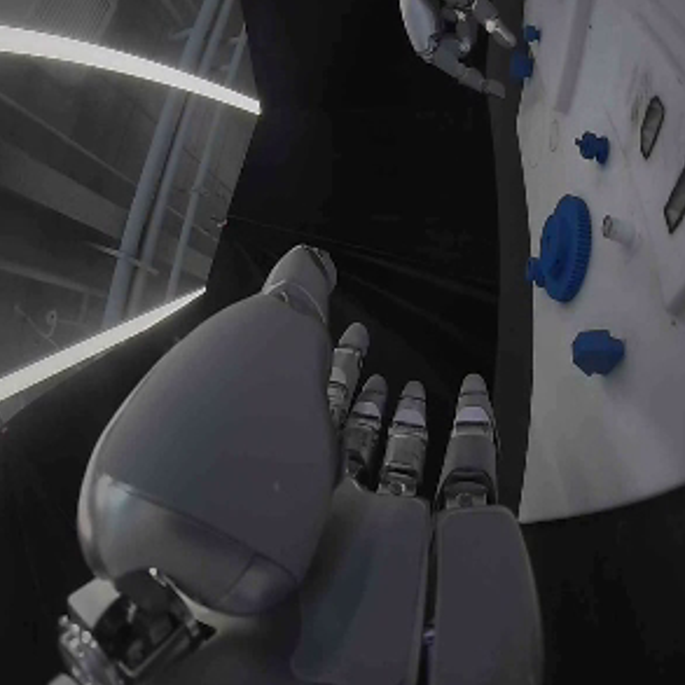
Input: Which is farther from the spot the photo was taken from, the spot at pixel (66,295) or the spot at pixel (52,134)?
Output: From the camera's viewpoint, the farther of the spot at pixel (66,295) and the spot at pixel (52,134) is the spot at pixel (66,295).
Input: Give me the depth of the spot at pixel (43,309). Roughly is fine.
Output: Along the camera's viewing axis, the spot at pixel (43,309) is 1.6 metres out.
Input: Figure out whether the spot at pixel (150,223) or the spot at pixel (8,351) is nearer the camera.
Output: Comparing how far the spot at pixel (8,351) and the spot at pixel (150,223) are from the camera, the nearer is the spot at pixel (8,351).
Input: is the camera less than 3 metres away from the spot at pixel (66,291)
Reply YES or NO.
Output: YES
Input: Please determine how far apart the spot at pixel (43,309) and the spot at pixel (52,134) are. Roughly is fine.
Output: Taking depth into account, the spot at pixel (43,309) and the spot at pixel (52,134) are 1.0 metres apart.
